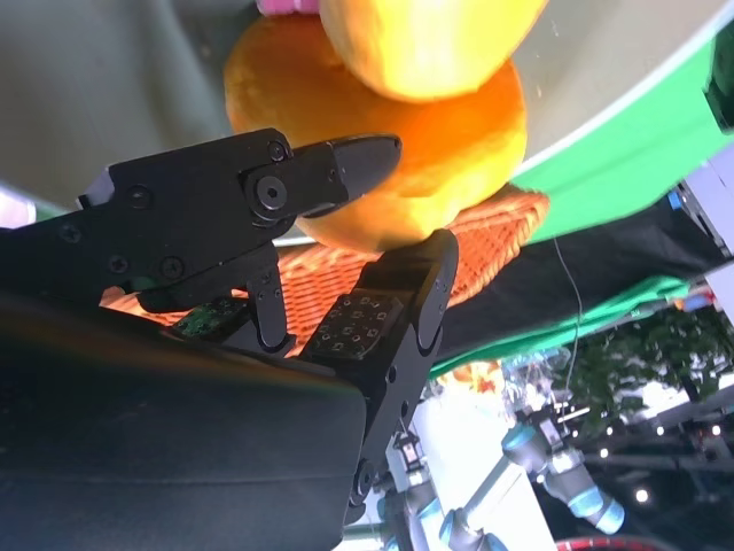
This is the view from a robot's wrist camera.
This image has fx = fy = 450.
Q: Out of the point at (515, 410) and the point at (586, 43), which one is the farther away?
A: the point at (515, 410)
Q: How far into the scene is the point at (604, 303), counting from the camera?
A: 87.6 centimeters
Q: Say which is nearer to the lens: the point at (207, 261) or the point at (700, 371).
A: the point at (207, 261)
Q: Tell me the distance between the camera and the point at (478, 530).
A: 146.4 centimeters
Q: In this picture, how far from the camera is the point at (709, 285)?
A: 249.9 centimeters
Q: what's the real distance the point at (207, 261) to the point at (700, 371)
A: 469.7 centimeters
